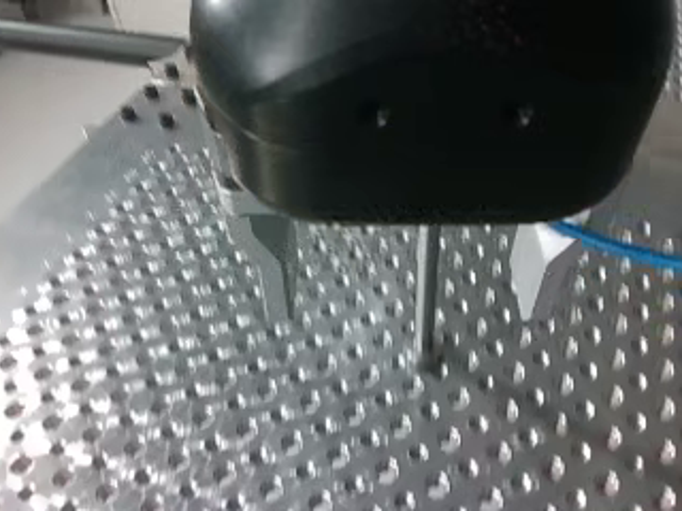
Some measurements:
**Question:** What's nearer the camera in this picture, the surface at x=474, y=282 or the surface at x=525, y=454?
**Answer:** surface at x=525, y=454

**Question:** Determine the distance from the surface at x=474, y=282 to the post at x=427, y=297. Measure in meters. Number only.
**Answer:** 0.064

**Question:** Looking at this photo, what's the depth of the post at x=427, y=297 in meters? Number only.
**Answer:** 0.262

